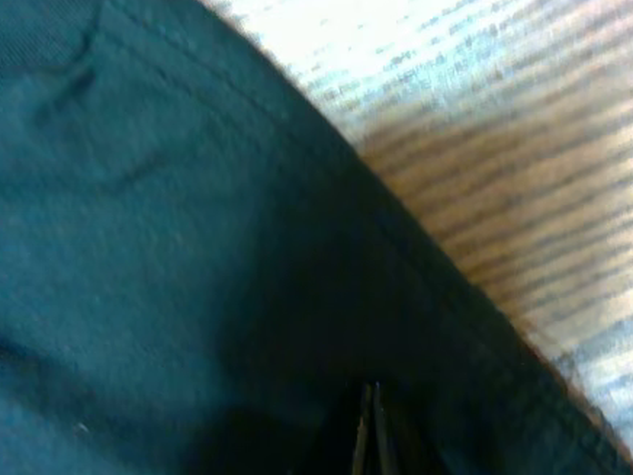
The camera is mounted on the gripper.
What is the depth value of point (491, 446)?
~9.2 cm
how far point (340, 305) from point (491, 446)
~4.2 cm
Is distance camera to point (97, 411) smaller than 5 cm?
no
